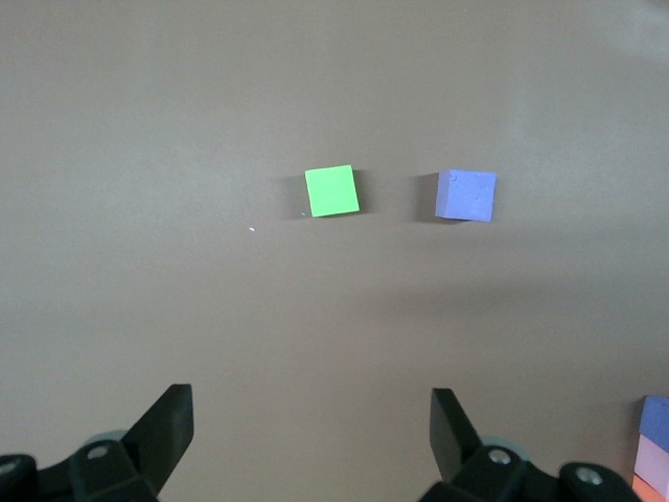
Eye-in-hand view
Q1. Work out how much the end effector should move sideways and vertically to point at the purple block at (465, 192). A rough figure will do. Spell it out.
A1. one hundred seventy-three millimetres right / one hundred eleven millimetres up

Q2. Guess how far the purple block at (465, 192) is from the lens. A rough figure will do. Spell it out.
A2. five hundred sixteen millimetres

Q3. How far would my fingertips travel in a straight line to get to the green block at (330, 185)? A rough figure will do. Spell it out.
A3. three hundred seventy-eight millimetres

